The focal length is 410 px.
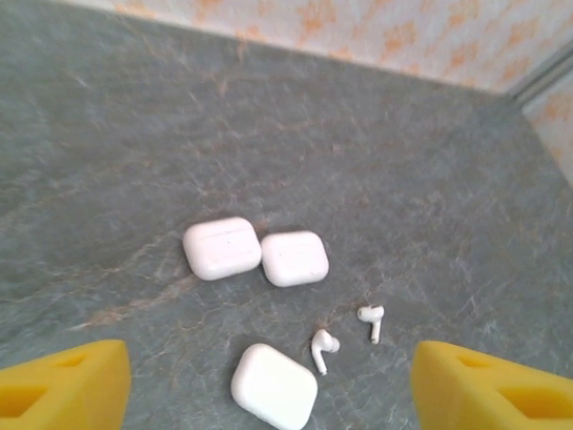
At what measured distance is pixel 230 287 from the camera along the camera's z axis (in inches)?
12.62

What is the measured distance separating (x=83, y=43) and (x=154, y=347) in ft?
0.929

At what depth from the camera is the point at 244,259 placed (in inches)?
12.50

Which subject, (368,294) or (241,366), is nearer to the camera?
(241,366)

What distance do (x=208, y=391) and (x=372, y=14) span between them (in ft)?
1.614

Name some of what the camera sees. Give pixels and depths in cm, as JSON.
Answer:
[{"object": "white earbuds", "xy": [322, 341], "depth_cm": 32.3}, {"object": "shut case", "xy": [272, 386], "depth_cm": 27.9}]

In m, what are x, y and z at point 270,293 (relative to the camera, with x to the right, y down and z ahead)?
(-0.013, 0.063, 0.334)

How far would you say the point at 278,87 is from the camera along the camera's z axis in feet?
1.532

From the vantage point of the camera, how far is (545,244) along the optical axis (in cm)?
56.6

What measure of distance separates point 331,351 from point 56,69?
1.080ft

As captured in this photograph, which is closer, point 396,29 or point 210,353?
point 210,353

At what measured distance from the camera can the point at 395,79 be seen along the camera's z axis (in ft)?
1.970

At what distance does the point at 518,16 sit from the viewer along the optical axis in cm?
62.3

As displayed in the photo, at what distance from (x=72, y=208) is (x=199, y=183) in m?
0.104

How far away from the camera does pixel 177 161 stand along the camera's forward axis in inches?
13.91

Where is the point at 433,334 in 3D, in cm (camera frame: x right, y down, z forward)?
(13.7, 11.2, 39.5)

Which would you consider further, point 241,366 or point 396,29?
point 396,29

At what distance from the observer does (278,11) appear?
0.494 meters
